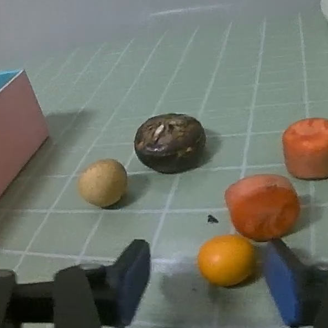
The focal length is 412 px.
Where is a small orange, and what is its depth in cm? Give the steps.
Location: (226, 259)
Opposite edges: (226, 235), (226, 287)
Apparent span = 287 - 235 = 52 px
Physical span ≈ 2.1 cm
Depth = focal length × physical span / apparent span = 412 × 2.1 / 52 = 16.6 cm
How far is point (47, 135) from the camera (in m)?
0.309
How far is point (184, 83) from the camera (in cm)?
33.8
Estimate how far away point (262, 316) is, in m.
0.149
